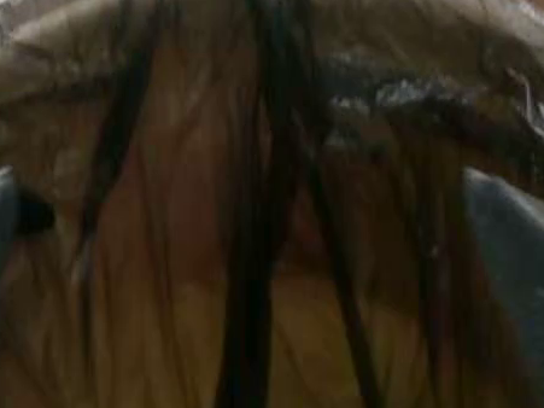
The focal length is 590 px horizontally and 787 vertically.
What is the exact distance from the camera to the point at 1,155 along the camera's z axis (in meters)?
0.201

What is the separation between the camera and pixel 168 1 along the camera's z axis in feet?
0.638

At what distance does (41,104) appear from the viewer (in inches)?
7.89

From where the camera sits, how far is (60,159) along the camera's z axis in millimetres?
217

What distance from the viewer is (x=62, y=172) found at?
0.220 meters

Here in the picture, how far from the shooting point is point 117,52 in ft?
0.656

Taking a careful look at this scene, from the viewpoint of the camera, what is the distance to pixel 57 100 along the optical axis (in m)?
0.203

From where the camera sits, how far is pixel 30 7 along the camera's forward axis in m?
0.189
